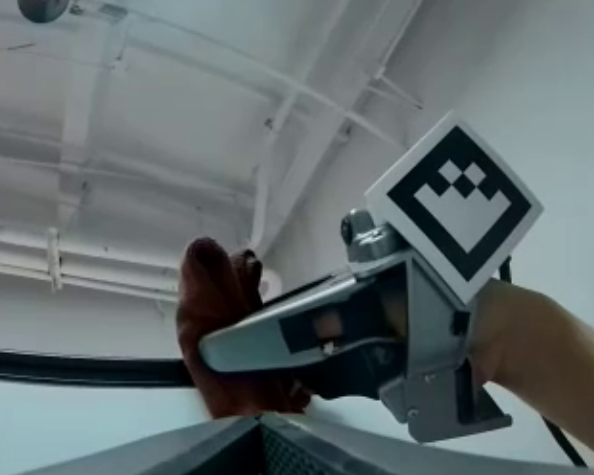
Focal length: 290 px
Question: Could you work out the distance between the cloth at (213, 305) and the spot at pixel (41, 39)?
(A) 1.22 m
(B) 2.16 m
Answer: (B) 2.16 m

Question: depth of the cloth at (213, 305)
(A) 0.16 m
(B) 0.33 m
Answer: (A) 0.16 m

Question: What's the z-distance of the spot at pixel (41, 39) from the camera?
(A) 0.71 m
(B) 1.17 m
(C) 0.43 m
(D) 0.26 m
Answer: (B) 1.17 m

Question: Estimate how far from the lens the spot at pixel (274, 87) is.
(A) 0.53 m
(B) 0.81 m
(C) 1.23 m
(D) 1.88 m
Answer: (D) 1.88 m

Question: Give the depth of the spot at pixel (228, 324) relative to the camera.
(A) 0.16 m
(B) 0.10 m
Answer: (A) 0.16 m

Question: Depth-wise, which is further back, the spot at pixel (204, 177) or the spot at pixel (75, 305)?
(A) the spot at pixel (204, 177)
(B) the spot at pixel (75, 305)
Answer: (A) the spot at pixel (204, 177)

